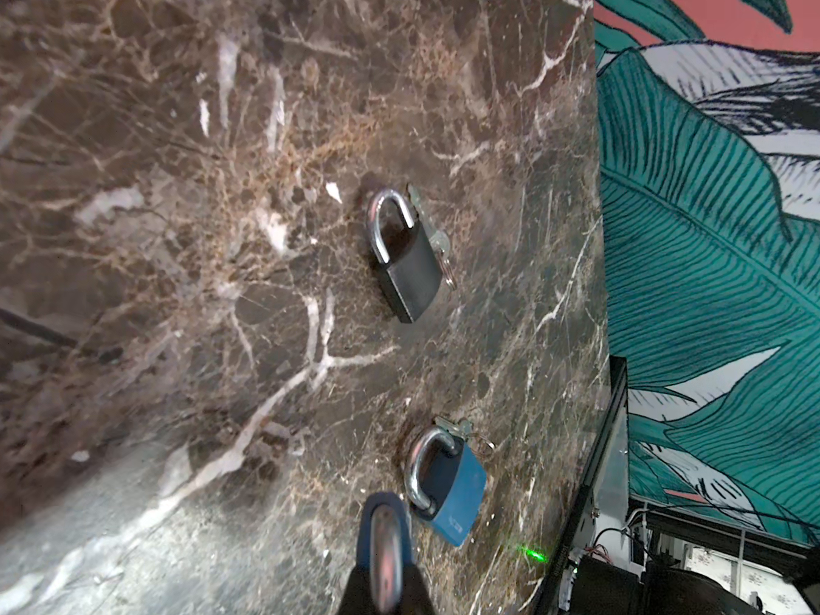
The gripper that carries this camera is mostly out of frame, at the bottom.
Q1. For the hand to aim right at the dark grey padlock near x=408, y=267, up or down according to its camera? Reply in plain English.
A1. Shift up.

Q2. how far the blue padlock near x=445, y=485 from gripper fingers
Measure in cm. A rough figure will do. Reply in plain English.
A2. That's about 12 centimetres.

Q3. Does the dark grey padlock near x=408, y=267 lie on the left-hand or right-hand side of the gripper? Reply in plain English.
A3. Right for the dark grey padlock near x=408, y=267.

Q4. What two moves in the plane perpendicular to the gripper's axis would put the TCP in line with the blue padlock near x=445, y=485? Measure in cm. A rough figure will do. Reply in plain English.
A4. Move 3 centimetres to the right and 6 centimetres down.

